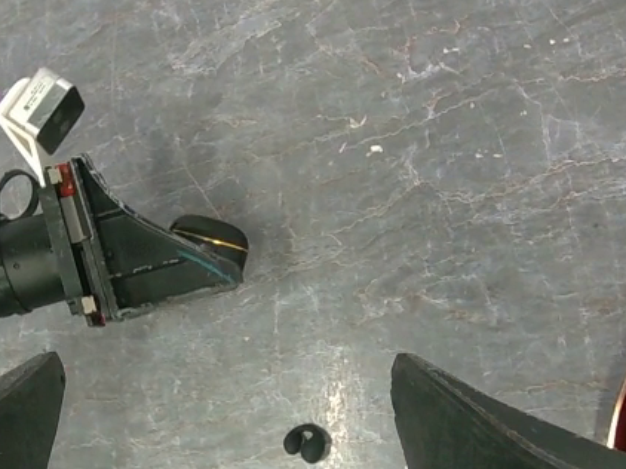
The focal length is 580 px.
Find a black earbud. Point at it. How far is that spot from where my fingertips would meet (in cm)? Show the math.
Where the fingertips would meet: at (225, 367), depth ≈ 14.9 cm
Black earbud: at (310, 440), depth ≈ 36.8 cm
Forward = object depth - fingertip depth = 36.8 - 14.9 = 21.9 cm
Right of the fingertips ≈ 5.1 cm
Down from the fingertips ≈ 7.7 cm
Total distance = sqrt(forward^2 + right^2 + down^2) = sqrt(21.9^2 + 5.1^2 + 7.7^2) = 23.8 cm
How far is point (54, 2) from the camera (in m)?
0.554
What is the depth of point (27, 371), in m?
0.129
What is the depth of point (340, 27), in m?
0.408
